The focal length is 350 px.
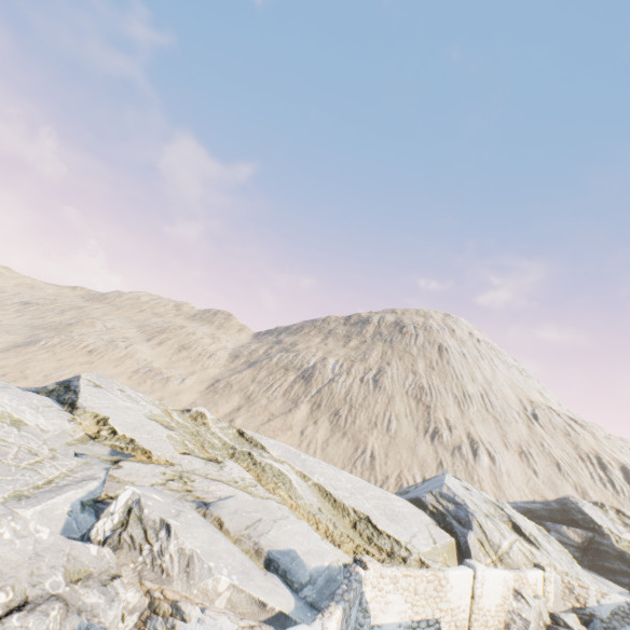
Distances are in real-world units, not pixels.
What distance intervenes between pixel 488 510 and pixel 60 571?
23863 mm

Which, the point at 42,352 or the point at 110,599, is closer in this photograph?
the point at 110,599

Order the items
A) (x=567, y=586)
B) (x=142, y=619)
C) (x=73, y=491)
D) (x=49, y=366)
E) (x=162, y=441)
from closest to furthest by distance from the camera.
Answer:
1. (x=142, y=619)
2. (x=73, y=491)
3. (x=162, y=441)
4. (x=567, y=586)
5. (x=49, y=366)

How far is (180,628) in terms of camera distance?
21.8 ft

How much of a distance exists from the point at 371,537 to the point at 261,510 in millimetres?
7391

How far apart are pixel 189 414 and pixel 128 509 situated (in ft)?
34.4

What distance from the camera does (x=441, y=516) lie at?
804 inches

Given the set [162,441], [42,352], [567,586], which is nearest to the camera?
[162,441]

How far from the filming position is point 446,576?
12978 millimetres

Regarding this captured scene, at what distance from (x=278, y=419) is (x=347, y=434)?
36.9 feet

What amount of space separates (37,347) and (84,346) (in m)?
7.65

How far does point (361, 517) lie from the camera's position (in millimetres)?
16448

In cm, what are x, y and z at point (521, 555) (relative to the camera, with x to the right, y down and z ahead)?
(1134, 1326, 1827)

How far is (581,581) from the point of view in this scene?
58.0 ft

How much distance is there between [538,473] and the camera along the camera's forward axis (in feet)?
161

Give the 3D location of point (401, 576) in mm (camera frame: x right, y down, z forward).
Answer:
(3048, 9184, 11745)

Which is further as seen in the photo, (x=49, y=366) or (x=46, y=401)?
(x=49, y=366)

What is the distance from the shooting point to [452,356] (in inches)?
2968

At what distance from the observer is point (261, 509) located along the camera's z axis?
11286mm

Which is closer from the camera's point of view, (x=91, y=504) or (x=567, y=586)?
(x=91, y=504)

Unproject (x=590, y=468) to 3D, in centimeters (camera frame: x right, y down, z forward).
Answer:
(4277, 2414, 5157)

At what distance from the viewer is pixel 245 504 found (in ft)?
36.9

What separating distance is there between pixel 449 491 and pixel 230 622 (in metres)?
20.0
